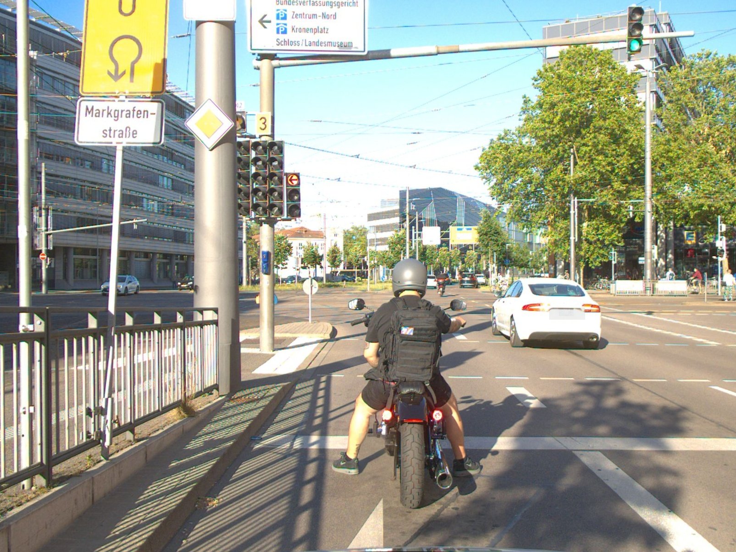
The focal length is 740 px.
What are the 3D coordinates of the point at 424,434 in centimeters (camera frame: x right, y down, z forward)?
(36, 95, 465)

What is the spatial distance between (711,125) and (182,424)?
64832mm

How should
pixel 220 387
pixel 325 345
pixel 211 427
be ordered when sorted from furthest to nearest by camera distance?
pixel 325 345 > pixel 220 387 > pixel 211 427

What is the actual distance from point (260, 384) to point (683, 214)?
62.5m

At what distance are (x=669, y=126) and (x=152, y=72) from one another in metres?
68.9

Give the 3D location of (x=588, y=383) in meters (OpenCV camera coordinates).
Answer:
(3.11, 1.45, 10.37)

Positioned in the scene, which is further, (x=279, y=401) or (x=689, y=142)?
(x=689, y=142)

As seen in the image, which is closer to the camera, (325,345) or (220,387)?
(220,387)

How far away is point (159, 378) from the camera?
20.4 feet

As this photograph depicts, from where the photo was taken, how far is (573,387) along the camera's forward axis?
997cm

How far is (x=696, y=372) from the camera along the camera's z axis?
11699 mm

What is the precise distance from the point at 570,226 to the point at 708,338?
4619 centimetres

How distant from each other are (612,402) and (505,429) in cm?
224

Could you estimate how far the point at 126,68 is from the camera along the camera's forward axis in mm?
5331

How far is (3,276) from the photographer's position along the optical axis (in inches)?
2913

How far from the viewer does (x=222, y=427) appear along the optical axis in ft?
22.6

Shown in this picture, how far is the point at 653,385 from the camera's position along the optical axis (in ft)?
34.1

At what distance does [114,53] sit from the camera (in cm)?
541

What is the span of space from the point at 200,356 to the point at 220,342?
813 mm

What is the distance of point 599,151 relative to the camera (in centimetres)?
5995

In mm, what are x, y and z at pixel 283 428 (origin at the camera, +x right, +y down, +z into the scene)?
(-834, 1443, 7411)

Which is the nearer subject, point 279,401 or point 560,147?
point 279,401

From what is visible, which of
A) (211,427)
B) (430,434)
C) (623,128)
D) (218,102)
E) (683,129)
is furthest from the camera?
(683,129)
